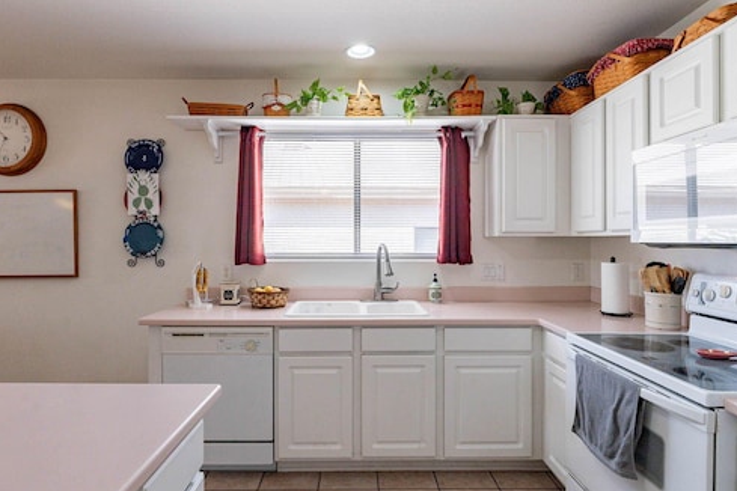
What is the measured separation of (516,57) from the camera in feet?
9.25

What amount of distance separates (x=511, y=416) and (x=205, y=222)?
222 cm

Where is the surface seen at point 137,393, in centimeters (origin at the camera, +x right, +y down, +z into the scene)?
(-61, 39, 126)

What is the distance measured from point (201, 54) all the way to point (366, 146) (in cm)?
116

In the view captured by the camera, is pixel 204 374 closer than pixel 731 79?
No

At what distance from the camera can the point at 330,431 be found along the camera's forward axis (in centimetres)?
255

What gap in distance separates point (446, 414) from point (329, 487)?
0.72 m

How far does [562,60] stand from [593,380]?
197 cm

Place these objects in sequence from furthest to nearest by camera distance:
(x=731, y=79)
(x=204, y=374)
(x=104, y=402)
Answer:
(x=204, y=374)
(x=731, y=79)
(x=104, y=402)

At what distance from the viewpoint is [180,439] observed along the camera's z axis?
3.42 feet

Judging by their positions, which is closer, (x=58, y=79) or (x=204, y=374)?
(x=204, y=374)

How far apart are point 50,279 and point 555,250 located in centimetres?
338

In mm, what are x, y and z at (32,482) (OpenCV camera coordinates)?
(-560, 395, 788)

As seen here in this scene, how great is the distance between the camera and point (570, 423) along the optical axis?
82.5 inches

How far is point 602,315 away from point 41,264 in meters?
3.49

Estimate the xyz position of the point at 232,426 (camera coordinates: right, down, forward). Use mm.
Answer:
(-724, 966, 2534)

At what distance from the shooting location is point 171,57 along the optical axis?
278 centimetres

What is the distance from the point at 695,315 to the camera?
6.48 ft

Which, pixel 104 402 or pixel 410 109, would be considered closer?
pixel 104 402

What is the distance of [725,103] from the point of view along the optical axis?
165 cm

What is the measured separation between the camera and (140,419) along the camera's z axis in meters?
1.08

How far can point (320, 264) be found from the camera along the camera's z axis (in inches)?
125

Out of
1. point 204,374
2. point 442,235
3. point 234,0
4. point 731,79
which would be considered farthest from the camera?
point 442,235
